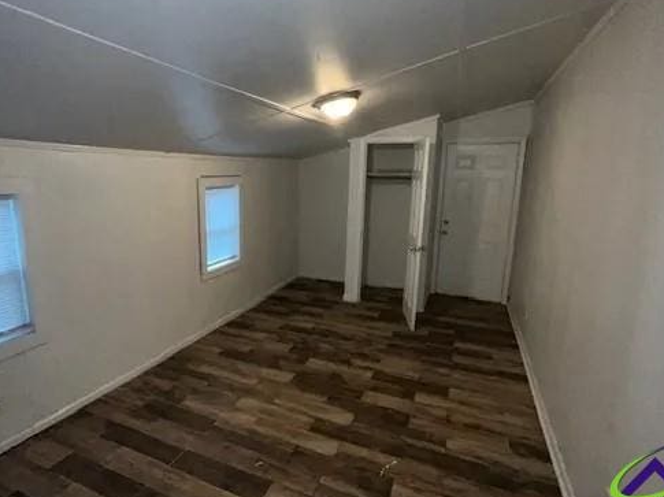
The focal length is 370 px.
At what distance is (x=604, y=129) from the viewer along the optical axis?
1.86 meters

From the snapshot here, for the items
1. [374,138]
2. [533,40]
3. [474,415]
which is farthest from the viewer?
[374,138]

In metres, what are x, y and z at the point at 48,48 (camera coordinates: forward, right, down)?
(1.13, -0.93, -0.65)

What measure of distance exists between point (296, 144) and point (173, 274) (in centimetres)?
189

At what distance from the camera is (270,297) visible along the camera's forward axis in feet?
15.5

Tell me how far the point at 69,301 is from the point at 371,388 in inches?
86.2

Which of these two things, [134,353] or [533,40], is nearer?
[533,40]

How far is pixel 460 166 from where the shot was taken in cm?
461

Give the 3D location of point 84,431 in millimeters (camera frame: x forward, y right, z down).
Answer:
(2182, -1539, 1133)

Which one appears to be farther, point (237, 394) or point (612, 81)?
point (237, 394)

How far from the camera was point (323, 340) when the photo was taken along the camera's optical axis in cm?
359

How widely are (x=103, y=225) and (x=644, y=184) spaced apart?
2896mm

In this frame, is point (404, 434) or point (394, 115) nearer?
point (404, 434)

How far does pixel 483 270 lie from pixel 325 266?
6.97 ft

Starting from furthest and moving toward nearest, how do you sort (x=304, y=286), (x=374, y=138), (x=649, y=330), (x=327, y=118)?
1. (x=304, y=286)
2. (x=374, y=138)
3. (x=327, y=118)
4. (x=649, y=330)

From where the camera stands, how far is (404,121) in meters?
3.87

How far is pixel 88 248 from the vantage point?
236 centimetres

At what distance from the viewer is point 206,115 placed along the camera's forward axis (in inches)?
85.7

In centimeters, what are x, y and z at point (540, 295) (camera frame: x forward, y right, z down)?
(293, 155, 35)

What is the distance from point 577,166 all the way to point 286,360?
8.17 feet

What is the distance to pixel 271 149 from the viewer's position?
393cm

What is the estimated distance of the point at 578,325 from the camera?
78.2 inches

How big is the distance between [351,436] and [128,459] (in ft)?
4.26
